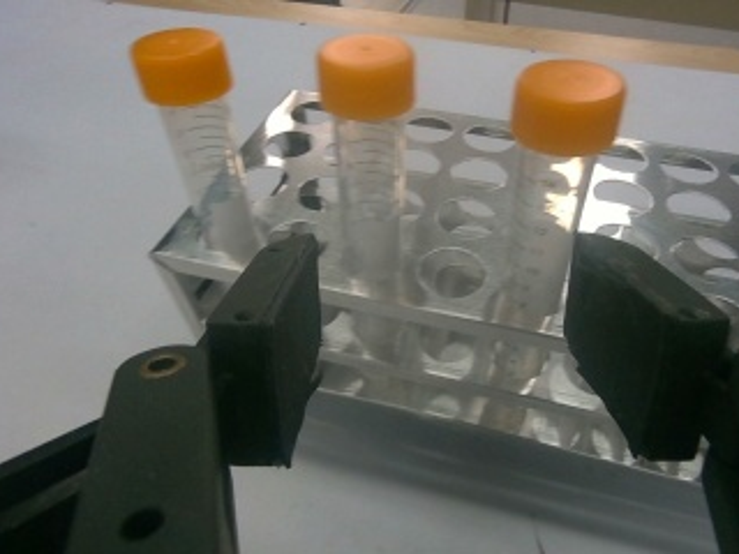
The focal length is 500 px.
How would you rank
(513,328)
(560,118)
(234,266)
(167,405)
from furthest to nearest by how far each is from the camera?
(234,266), (513,328), (560,118), (167,405)

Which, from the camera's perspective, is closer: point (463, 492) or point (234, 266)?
point (234, 266)

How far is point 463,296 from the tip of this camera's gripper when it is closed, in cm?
2.3

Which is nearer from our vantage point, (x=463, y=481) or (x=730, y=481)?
(x=730, y=481)

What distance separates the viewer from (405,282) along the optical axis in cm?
13.7

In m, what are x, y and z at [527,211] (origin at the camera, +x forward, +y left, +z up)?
(0.106, -0.034, 0.014)

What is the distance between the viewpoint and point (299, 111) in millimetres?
203

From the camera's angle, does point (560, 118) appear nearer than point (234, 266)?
Yes

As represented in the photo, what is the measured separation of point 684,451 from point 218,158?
0.399 ft

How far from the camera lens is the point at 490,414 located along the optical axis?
16.0 cm

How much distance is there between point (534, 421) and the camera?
156 mm

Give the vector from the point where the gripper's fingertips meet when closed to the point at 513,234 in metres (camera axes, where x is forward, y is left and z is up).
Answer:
(0.006, -0.017, 0.017)

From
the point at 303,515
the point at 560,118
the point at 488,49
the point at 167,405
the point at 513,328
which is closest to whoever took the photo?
the point at 167,405

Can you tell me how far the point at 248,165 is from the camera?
17.9 cm

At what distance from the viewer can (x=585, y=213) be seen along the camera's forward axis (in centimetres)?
15.2

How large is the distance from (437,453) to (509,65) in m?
0.313

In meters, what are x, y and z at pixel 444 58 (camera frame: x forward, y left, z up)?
(0.390, -0.059, 0.172)

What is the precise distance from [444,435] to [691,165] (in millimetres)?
132

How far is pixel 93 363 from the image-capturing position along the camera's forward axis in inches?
8.51

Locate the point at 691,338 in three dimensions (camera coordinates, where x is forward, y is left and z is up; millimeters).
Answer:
(69, -47, -9)

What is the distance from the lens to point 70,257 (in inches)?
10.22

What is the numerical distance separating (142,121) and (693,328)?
1.178 ft

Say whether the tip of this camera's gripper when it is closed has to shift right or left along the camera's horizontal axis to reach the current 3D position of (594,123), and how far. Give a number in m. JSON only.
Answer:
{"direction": "right", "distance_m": 0.024}

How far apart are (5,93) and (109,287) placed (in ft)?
0.779

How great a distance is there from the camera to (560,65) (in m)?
0.097

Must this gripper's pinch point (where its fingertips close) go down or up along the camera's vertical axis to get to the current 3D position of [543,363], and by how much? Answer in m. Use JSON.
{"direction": "down", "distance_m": 0.018}

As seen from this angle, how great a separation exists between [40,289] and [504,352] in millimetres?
221
